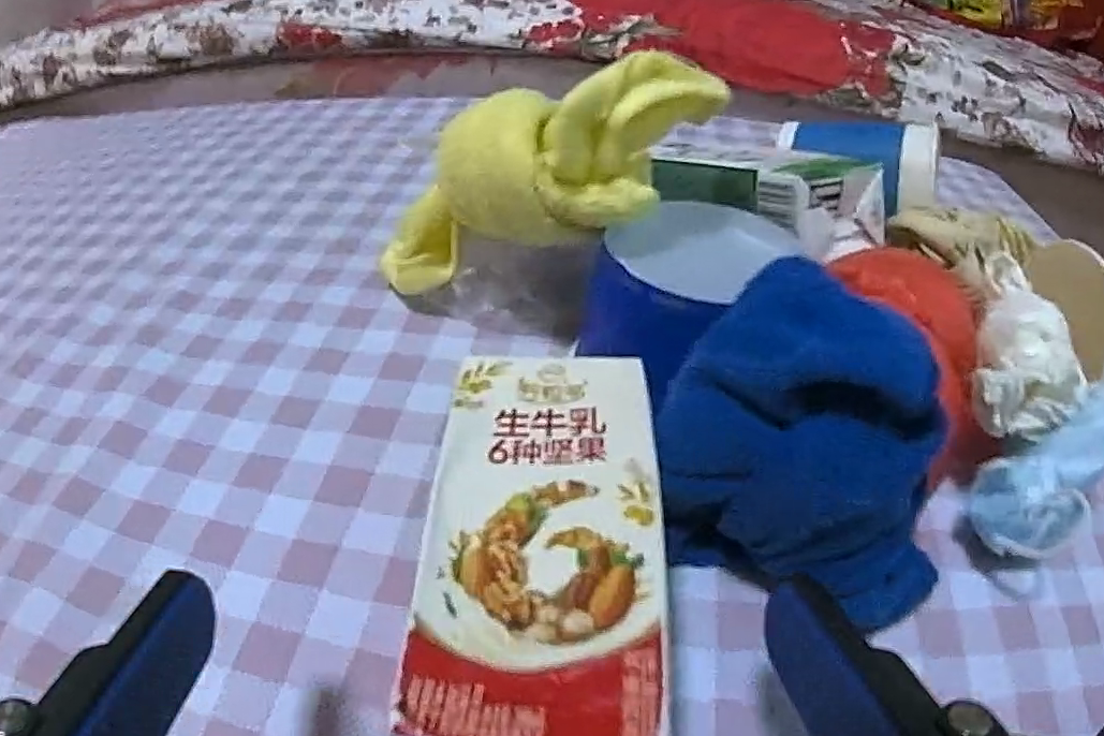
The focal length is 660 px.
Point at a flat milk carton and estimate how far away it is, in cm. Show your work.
Pixel: (541, 572)
Edge pixels: (419, 562), (666, 568)
Apparent size = √((666 - 419)² + (568 - 562)²) = 247 px
True size ≈ 5.1 cm
Distance = focal length × true size / apparent size = 660 × 5.1 / 247 = 13.6 cm
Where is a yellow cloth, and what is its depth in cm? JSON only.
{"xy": [568, 164], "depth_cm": 19.0}
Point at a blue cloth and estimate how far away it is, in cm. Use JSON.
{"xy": [804, 432], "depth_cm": 13.4}
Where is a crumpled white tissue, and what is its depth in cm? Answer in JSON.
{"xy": [1029, 357], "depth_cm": 14.9}
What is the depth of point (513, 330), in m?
0.253
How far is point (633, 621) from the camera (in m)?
0.118
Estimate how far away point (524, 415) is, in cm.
16.4
